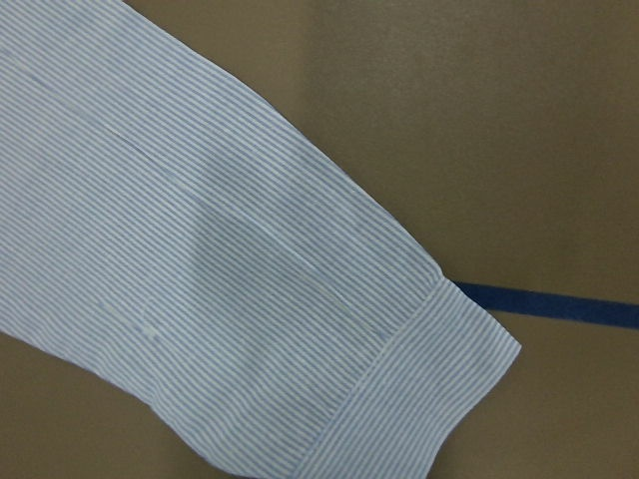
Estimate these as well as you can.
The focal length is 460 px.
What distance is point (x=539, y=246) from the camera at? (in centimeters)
19.1 cm from the camera.
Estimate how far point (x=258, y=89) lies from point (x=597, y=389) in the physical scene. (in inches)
I get 7.5 in.
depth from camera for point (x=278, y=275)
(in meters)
Depth: 0.202 m.
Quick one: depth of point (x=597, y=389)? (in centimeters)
Roughly 19.0 cm.
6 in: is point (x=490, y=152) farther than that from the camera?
yes
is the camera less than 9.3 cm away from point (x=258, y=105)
no
